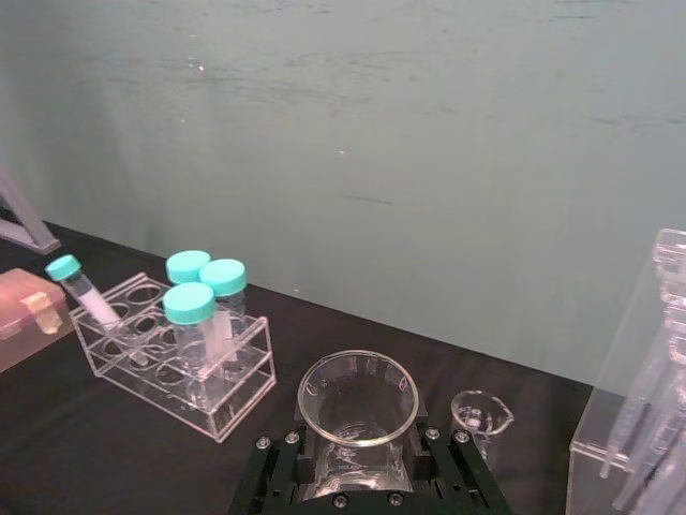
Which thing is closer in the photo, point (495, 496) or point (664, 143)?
point (495, 496)

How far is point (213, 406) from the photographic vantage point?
31.7cm

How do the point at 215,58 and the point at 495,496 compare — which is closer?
the point at 495,496

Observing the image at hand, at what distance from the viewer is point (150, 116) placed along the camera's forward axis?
0.972 metres

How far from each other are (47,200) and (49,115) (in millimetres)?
356

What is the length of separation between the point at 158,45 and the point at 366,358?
93.8 centimetres

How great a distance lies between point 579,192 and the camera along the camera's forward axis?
25.02 inches

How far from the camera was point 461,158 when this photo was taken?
69.4cm

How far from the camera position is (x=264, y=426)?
0.344m

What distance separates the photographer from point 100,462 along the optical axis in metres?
0.315

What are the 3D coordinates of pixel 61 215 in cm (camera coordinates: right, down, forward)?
(-93.1, -14.6, 139.3)

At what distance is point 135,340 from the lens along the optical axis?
374mm

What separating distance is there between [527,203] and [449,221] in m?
0.135

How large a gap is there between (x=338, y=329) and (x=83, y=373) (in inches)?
9.78

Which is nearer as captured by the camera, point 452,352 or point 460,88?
point 452,352

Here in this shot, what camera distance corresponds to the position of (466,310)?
842mm

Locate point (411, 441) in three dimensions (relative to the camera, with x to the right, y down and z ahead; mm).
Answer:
(23, 59, 137)

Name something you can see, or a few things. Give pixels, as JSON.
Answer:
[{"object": "small beaker", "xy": [482, 413]}]
